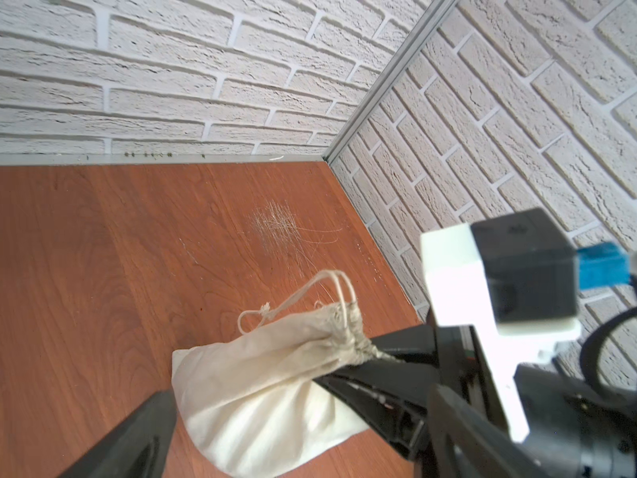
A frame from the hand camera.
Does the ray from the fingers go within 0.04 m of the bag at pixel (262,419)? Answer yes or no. no
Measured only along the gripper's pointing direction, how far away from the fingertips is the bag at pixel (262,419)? 2.2 in
